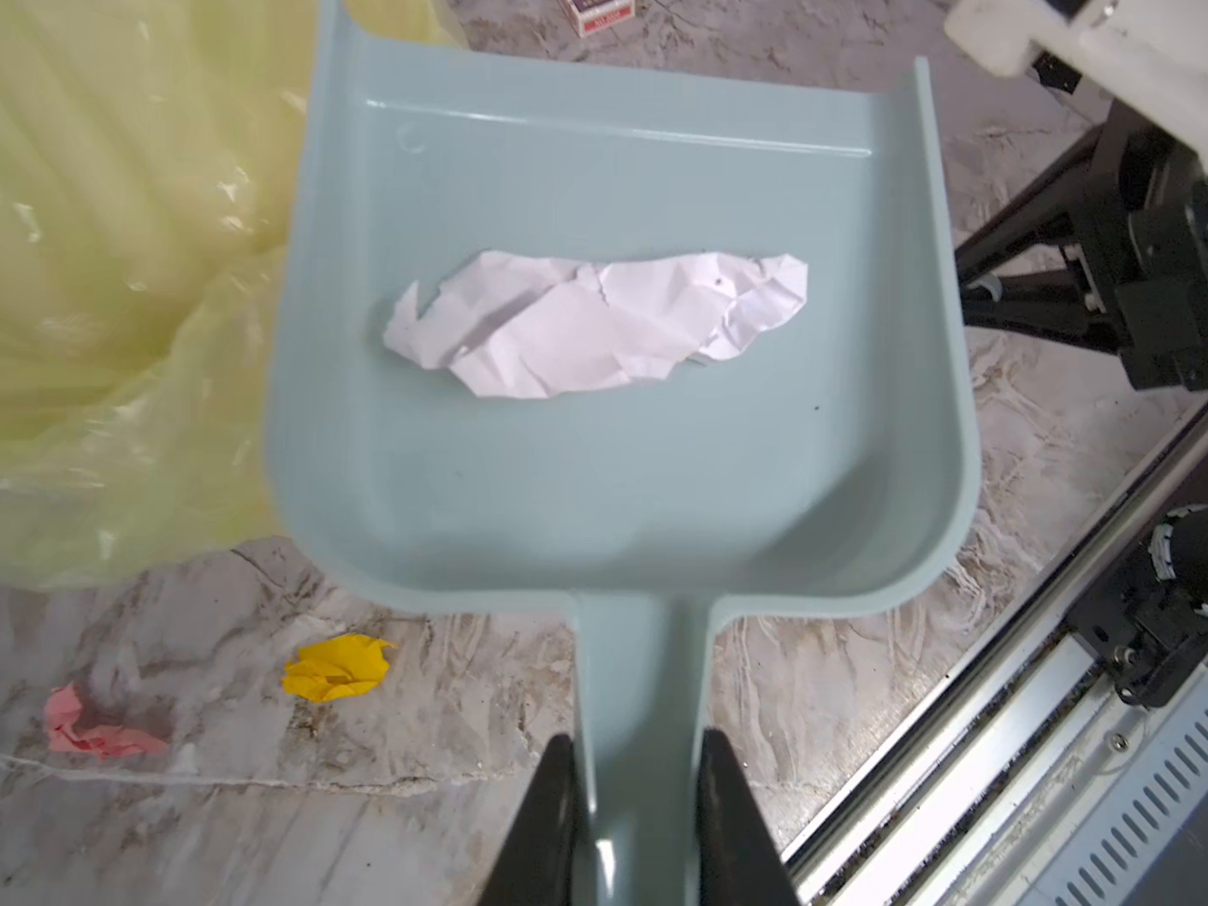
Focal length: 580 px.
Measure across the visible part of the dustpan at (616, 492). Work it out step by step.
Physical span ≈ 13.4 cm
Opposite edges: (581, 789), (666, 73)
Span in the image = √((666 − 581)² + (789 − 73)²) = 721 px
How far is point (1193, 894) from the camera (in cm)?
34.3
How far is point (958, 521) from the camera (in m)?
0.098
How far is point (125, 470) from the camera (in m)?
0.156
